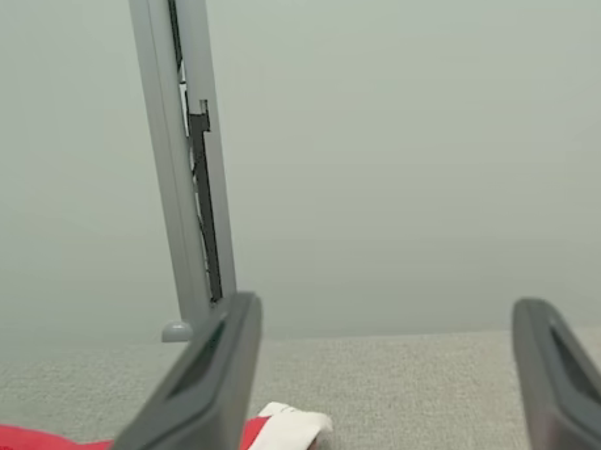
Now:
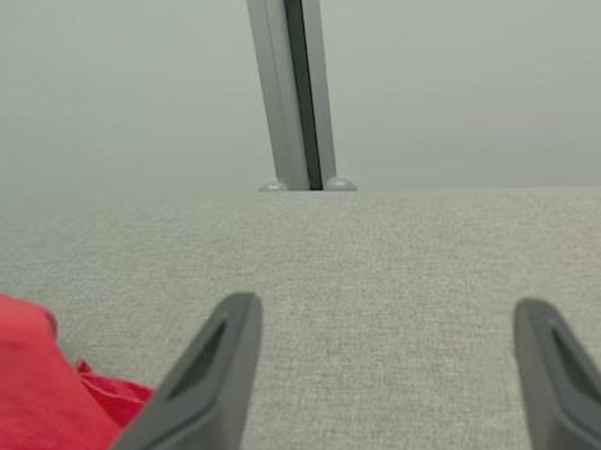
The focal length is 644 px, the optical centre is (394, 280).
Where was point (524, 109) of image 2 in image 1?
[412, 254]
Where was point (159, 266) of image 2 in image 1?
[49, 429]
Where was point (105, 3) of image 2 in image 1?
[17, 159]
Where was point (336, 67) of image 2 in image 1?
[239, 217]
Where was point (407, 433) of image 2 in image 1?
out of view
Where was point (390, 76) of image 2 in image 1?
[289, 225]
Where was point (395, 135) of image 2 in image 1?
[295, 278]
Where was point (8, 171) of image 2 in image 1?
out of view
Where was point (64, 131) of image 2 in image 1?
out of view
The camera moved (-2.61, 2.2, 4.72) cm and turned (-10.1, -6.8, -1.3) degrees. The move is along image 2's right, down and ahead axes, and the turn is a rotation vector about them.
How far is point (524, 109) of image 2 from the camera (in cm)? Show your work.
Match in image 1: (412, 254)
Lens distortion: small
Corrected for the turn = (412, 254) rotated by (10.1, 6.8, 1.3) degrees = (493, 139)
Disparity in x = 493 − 524 = -31 px
Pixels from centre = 493 − 394 = 99 px
Depth = (focal length × move right − pixels from centre × move ahead) ÷ disparity = (644 × (-2.61) − 99 × 4.72) ÷ (-31) = (-1680.84 − 467.28) ÷ (-31) = -2148.12 ÷ (-31) = 69.3 cm
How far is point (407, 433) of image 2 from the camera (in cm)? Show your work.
Match in image 1: out of view, so can't triangulate
Depth ≈ 23.0 cm
